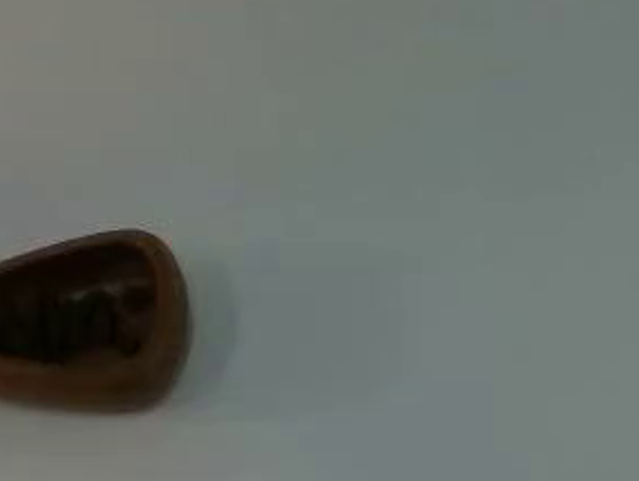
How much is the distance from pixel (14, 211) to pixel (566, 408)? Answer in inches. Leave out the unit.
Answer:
9.6
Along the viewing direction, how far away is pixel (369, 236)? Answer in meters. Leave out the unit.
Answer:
0.542
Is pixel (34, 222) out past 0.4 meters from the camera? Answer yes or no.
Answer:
Yes
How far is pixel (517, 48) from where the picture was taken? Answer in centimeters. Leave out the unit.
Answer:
61.4
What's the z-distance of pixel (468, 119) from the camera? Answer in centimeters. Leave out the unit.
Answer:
58.4
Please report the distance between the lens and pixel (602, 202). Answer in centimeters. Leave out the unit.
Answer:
54.1
